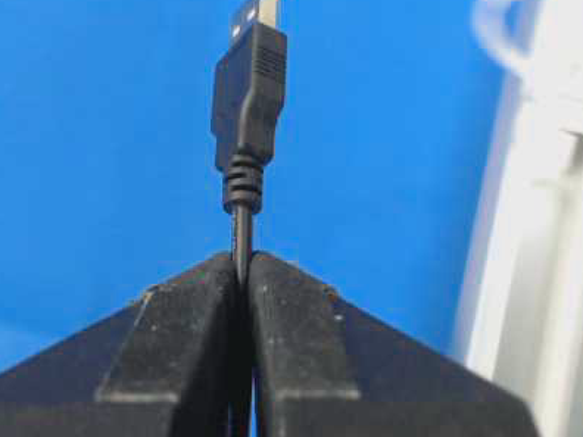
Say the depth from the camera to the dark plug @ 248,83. around 16.3 cm
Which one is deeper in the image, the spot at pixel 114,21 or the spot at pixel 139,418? the spot at pixel 114,21
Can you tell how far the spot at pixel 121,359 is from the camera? around 9.6 cm
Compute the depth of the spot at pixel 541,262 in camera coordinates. around 23.0 cm
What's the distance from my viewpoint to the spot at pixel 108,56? around 27.1 cm
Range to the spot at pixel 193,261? around 24.9 cm
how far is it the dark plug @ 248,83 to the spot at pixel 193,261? around 9.4 cm
